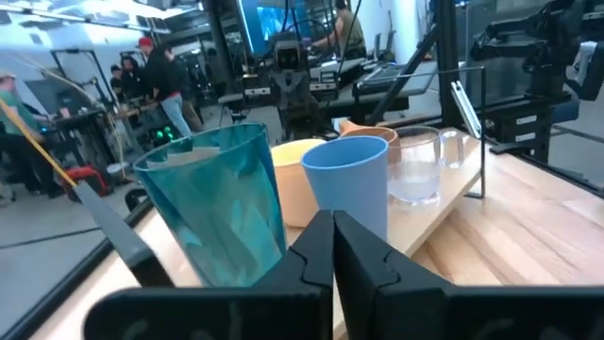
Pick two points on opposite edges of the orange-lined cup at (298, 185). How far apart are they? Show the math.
True size ≈ 11.4 cm
Edge pixels: (298, 141), (298, 226)
Size in pixels = 226 - 141 = 85 px
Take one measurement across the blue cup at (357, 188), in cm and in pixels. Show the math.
True size ≈ 6.6 cm
Edge pixels: (312, 188), (386, 188)
Size in pixels = 386 - 312 = 74 px
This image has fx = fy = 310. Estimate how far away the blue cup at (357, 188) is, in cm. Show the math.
Depth = focal length * true size / size in pixels = 310 * 6.6 / 74 = 27.6 cm
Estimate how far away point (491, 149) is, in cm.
56.2
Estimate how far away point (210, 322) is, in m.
0.036
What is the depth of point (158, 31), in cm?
429.6
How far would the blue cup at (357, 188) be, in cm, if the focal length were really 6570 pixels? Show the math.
Depth = focal length * true size / size in pixels = 6570 * 6.6 / 74 = 586.0 cm
